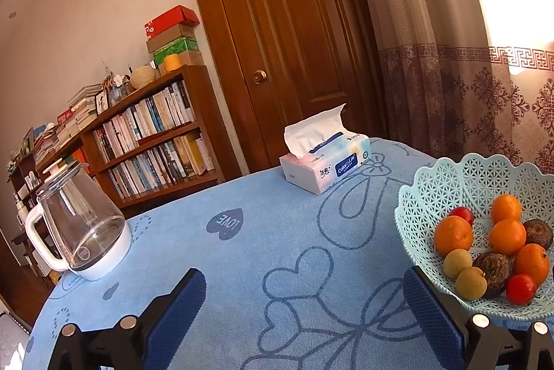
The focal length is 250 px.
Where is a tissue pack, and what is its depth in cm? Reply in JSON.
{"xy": [327, 163], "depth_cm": 35.2}
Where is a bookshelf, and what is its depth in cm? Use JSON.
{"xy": [146, 143], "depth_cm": 103.6}
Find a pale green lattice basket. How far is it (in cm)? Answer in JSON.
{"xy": [459, 183], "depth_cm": 24.8}
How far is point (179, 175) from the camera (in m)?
1.170
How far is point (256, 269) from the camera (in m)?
0.256
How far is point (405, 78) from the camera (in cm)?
77.7
